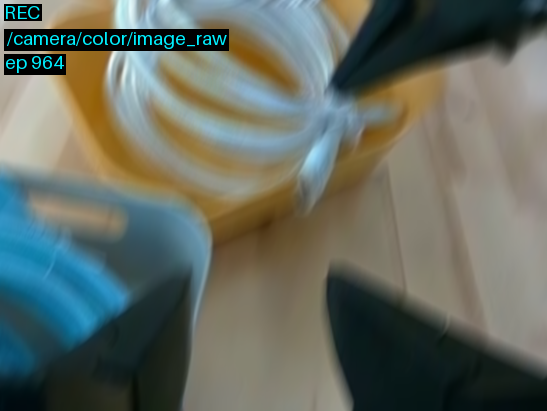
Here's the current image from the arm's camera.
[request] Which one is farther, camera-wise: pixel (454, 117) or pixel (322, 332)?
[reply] pixel (454, 117)
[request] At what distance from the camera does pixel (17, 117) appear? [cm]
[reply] 30.4 centimeters
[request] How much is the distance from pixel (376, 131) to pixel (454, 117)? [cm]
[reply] 12.4 centimeters
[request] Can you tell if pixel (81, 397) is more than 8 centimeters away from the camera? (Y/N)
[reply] N
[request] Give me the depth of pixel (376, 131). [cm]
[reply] 29.2 centimeters
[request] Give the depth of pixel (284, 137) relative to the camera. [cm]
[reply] 23.2 centimeters
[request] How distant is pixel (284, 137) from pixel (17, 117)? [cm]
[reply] 20.5 centimeters
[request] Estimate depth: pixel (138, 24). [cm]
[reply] 22.1 centimeters
